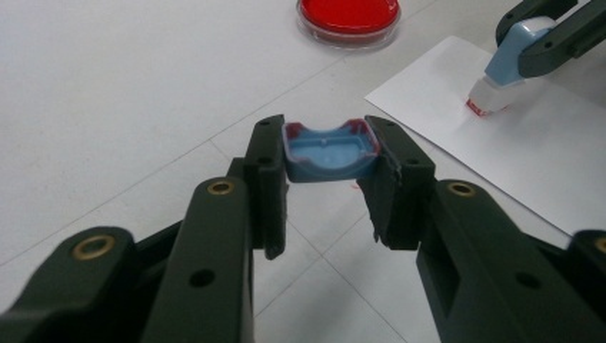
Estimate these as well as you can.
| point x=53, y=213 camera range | 151 mm |
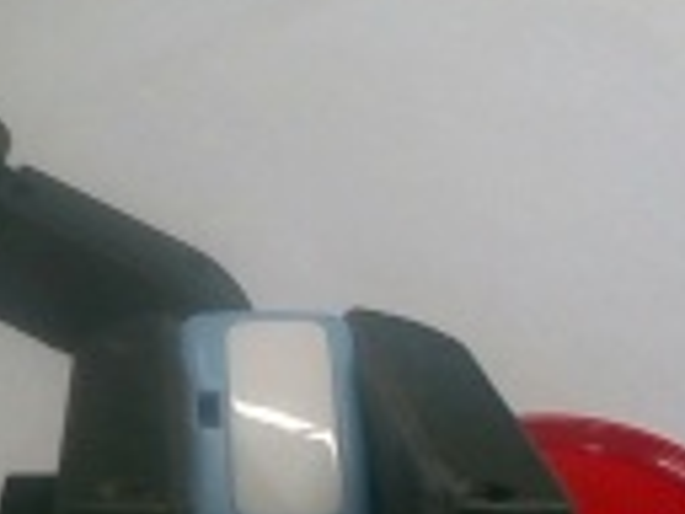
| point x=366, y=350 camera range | 96 mm |
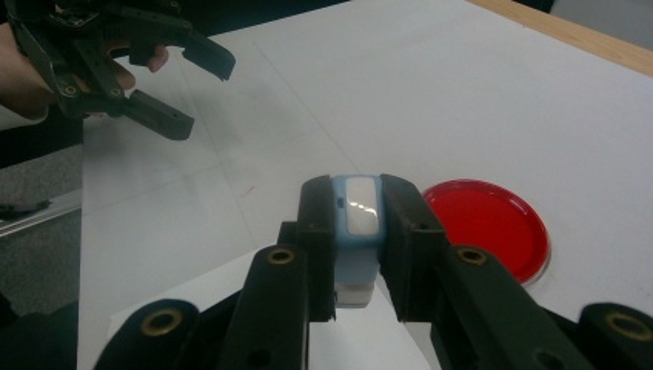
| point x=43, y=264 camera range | 1015 mm |
